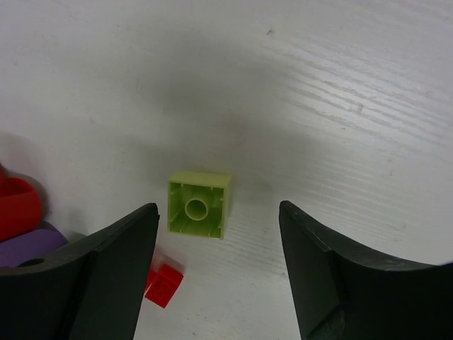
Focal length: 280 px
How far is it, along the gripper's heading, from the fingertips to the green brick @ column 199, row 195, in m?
0.006 metres
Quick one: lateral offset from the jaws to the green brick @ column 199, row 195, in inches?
left by 0.4 inches
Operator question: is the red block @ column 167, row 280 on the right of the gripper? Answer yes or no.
no
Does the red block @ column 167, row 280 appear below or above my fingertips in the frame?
below
